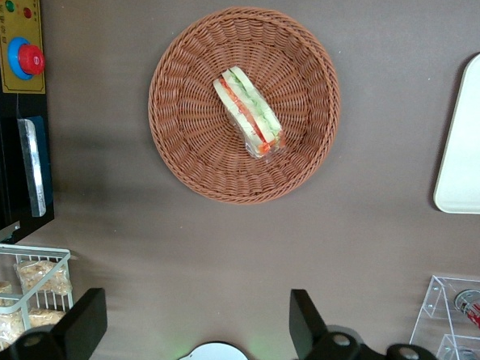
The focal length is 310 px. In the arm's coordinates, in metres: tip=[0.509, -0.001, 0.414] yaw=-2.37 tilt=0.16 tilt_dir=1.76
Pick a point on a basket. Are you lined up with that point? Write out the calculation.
Basket: pixel (189, 141)
Spot straight below the gripper: (235, 154)
Error right in the picture ~ -0.080 m
Error up in the picture ~ 0.024 m
Picture right, in the arm's axes = (cos(yaw), sin(yaw)) = (cos(-2.37), sin(-2.37)) = (-0.717, -0.697)
Picture up, in the arm's axes = (-sin(yaw), cos(yaw)) = (0.697, -0.717)
Move = error right * picture right + error up * picture up = -0.080 * (-0.717, -0.697) + 0.024 * (0.697, -0.717) = (0.074, 0.039) m
New position = tip + move = (0.509, -0.001) + (0.074, 0.039) = (0.583, 0.038) m
Length of the move = sqrt(0.074**2 + 0.039**2) = 0.084 m
Lined up (within 0.02 m)? 0.084 >= 0.02, so no
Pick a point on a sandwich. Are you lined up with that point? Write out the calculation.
Sandwich: pixel (249, 113)
Spot straight below the gripper: (235, 154)
Error right in the picture ~ 0.024 m
Error up in the picture ~ 0.075 m
Picture right, in the arm's axes = (cos(yaw), sin(yaw)) = (cos(-2.37), sin(-2.37)) = (-0.717, -0.697)
Picture up, in the arm's axes = (-sin(yaw), cos(yaw)) = (0.697, -0.717)
Move = error right * picture right + error up * picture up = 0.024 * (-0.717, -0.697) + 0.075 * (0.697, -0.717) = (0.035, -0.071) m
New position = tip + move = (0.509, -0.001) + (0.035, -0.071) = (0.544, -0.072) m
Length of the move = sqrt(0.035**2 + (-0.071)**2) = 0.079 m
Lined up (within 0.02 m)? 0.079 >= 0.02, so no
